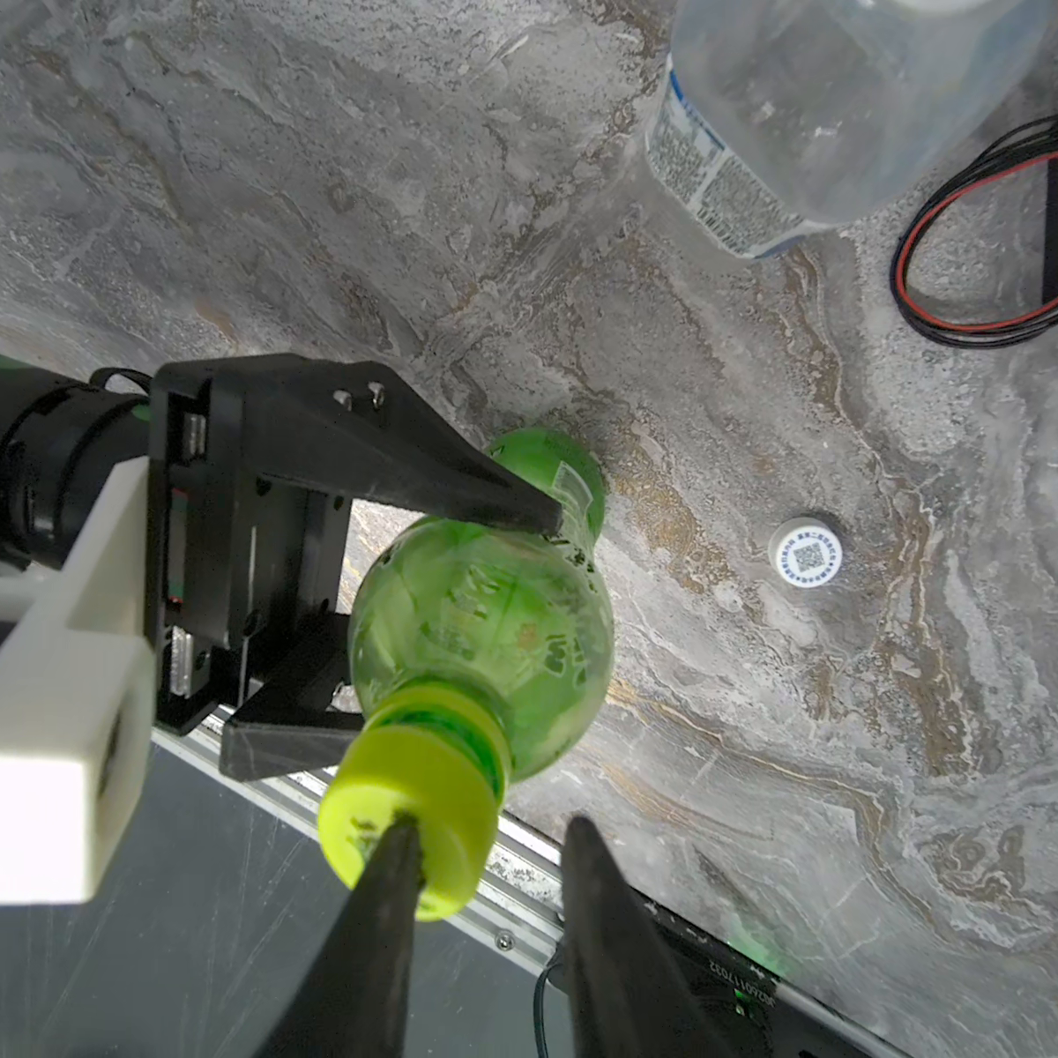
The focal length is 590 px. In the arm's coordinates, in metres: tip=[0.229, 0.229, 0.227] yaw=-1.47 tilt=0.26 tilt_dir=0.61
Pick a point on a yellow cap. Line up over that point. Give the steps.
Yellow cap: pixel (406, 773)
Where the gripper would land: (501, 843)
Offset right in the picture ≈ -0.015 m
Offset up in the picture ≈ 0.012 m
Picture right, in the arm's axes = (cos(yaw), sin(yaw)) = (cos(-1.47), sin(-1.47)) = (0.101, -0.995)
Picture up, in the arm's axes = (-sin(yaw), cos(yaw)) = (0.995, 0.101)
Move = offset right × picture right + offset up × picture up = -0.015 × (0.101, -0.995) + 0.012 × (0.995, 0.101) = (0.010, 0.016) m
Target = tip + move = (0.229, 0.229) + (0.010, 0.016) = (0.239, 0.245) m
Length of the move = √(0.010² + 0.016²) = 0.019 m
Lined up already (within 0.02 m)? 0.019 < 0.02, so yes
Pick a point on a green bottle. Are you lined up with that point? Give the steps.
Green bottle: pixel (482, 622)
Where the gripper would land: (501, 843)
Offset right in the picture ≈ -0.009 m
Offset up in the picture ≈ 0.020 m
Picture right, in the arm's axes = (cos(yaw), sin(yaw)) = (cos(-1.47), sin(-1.47)) = (0.101, -0.995)
Picture up, in the arm's axes = (-sin(yaw), cos(yaw)) = (0.995, 0.101)
Move = offset right × picture right + offset up × picture up = -0.009 × (0.101, -0.995) + 0.020 × (0.995, 0.101) = (0.019, 0.011) m
Target = tip + move = (0.229, 0.229) + (0.019, 0.011) = (0.248, 0.240) m
Length of the move = √(0.019² + 0.011²) = 0.022 m
Lined up (within 0.02 m)? 0.022 ≥ 0.02, so no
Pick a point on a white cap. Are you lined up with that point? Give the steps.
White cap: pixel (806, 553)
Where the gripper would land: (501, 843)
Offset right in the picture ≈ 0.120 m
Offset up in the picture ≈ -0.008 m (measured in the arm's xy plane; from this camera angle, the point appears above the landing spot)
Picture right, in the arm's axes = (cos(yaw), sin(yaw)) = (cos(-1.47), sin(-1.47)) = (0.101, -0.995)
Picture up, in the arm's axes = (-sin(yaw), cos(yaw)) = (0.995, 0.101)
Move = offset right × picture right + offset up × picture up = 0.120 × (0.101, -0.995) + (-0.008) × (0.995, 0.101) = (0.004, -0.120) m
Target = tip + move = (0.229, 0.229) + (0.004, -0.120) = (0.233, 0.109) m
Length of the move = √(0.004² + (-0.120)²) = 0.120 m
Lined up (within 0.02 m)? 0.120 ≥ 0.02, so no
